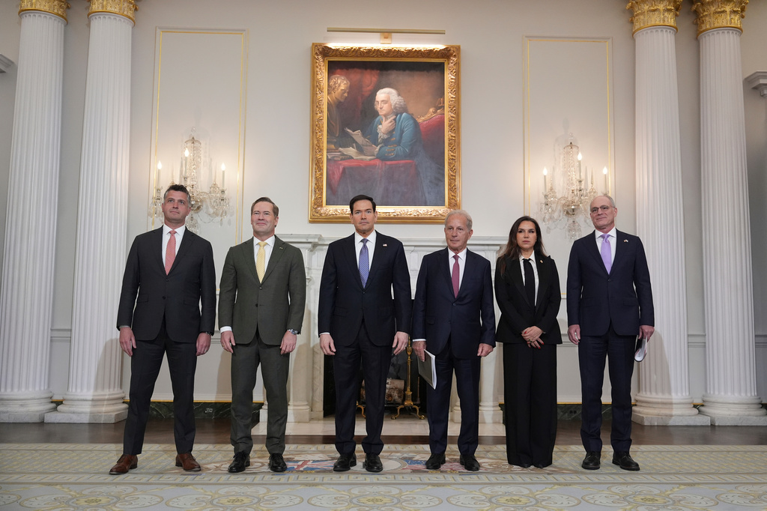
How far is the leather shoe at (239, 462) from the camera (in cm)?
460.5
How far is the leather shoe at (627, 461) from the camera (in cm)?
485.8
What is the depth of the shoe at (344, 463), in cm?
473.6
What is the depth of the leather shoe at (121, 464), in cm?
458.3
